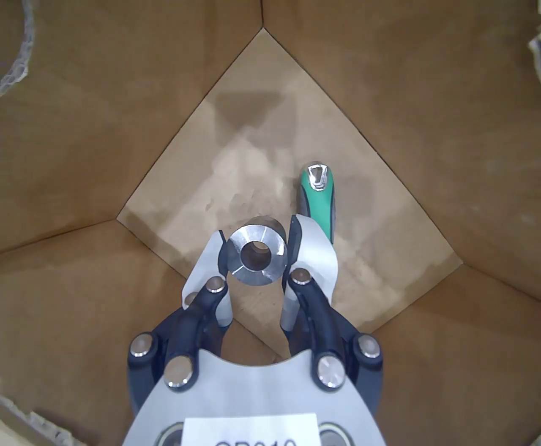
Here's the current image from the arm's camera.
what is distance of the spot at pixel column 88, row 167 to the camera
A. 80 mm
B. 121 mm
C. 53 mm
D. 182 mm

B. 121 mm

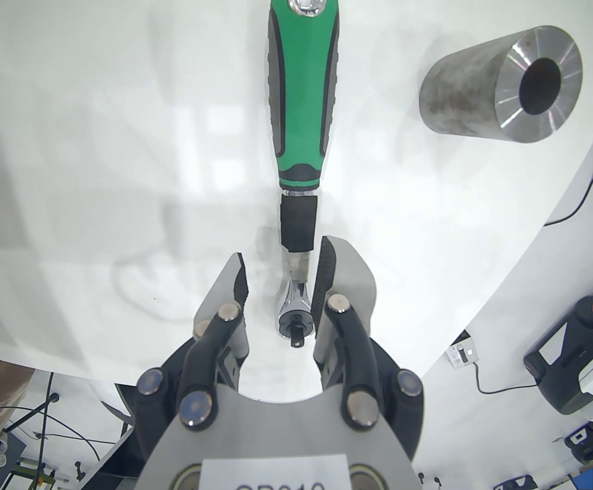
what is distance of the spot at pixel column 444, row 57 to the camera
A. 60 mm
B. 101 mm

B. 101 mm

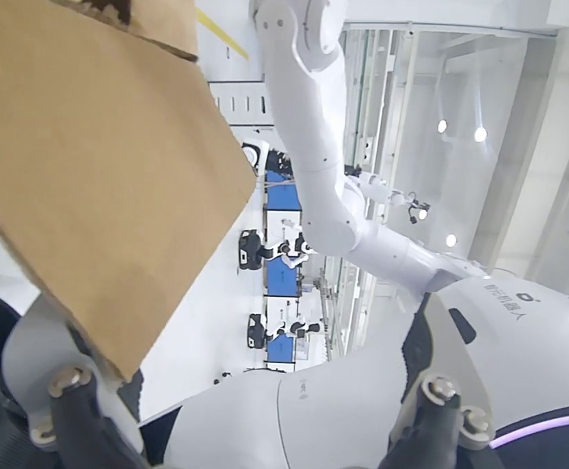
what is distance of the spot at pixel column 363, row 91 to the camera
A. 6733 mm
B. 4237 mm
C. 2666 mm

A. 6733 mm

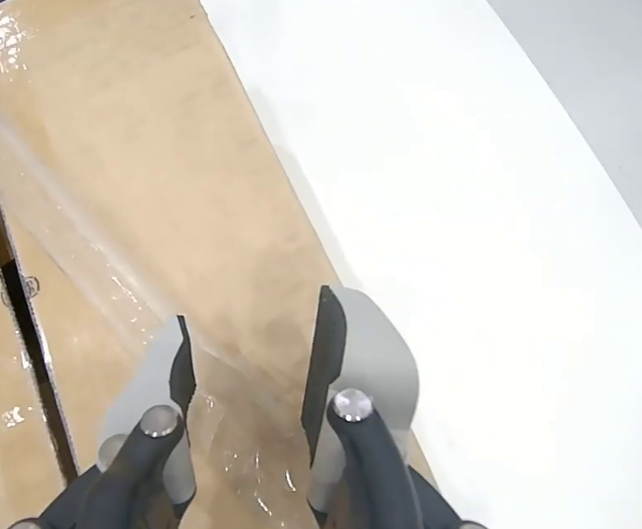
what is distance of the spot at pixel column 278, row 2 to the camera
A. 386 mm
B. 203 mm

A. 386 mm

